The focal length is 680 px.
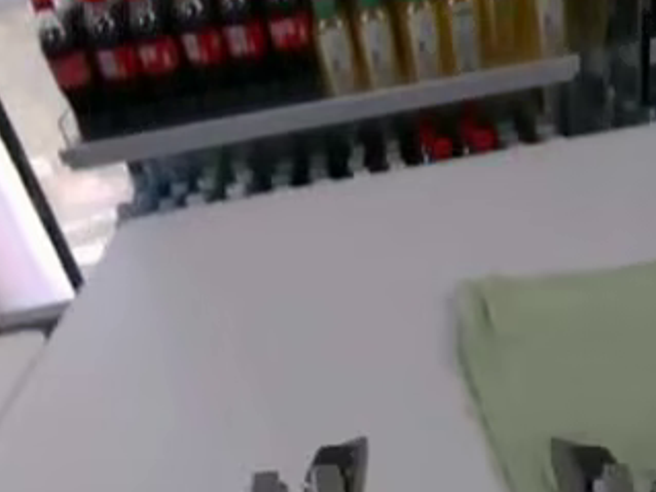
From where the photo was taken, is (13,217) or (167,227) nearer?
(167,227)

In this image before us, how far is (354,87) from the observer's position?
3.847ft

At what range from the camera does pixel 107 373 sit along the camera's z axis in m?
0.488

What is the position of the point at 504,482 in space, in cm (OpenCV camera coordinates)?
(8.9, 11.9, 32.7)

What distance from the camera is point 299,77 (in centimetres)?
118.8

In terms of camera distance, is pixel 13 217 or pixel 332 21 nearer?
pixel 332 21

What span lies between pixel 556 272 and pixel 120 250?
15.55 inches

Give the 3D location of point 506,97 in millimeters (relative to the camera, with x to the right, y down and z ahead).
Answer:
(364, -299, 1360)

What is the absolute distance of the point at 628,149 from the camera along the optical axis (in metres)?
0.617

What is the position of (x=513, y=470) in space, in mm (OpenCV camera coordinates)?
(94, 114, 331)

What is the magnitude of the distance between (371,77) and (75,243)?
1144mm

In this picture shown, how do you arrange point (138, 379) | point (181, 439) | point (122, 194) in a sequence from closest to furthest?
point (181, 439)
point (138, 379)
point (122, 194)

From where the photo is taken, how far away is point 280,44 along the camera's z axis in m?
1.144

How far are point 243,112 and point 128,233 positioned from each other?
1.809 feet

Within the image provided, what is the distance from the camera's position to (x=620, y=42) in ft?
3.370

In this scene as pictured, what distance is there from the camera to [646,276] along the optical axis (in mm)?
445

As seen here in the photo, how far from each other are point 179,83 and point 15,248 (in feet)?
3.709

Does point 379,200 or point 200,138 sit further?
point 200,138

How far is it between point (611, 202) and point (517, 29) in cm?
68.3

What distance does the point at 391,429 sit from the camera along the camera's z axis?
0.378 meters

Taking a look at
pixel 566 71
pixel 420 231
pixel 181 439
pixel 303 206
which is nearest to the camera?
pixel 181 439

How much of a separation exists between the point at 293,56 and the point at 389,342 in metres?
0.810

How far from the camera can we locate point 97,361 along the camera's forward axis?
1.650ft
